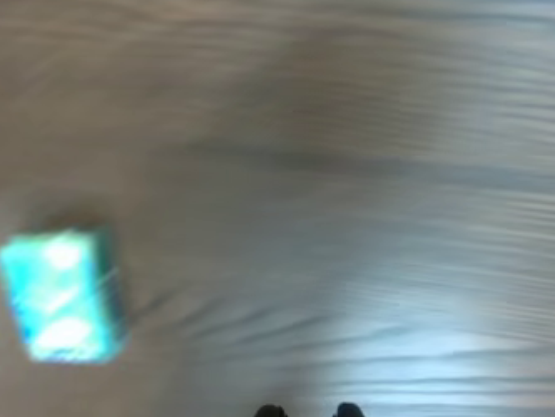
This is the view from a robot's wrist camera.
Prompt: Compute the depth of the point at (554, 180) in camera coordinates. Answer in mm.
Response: 253

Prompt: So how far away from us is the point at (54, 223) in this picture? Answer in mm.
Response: 322

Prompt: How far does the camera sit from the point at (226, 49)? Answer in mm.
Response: 267

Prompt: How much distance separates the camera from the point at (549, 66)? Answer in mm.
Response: 238

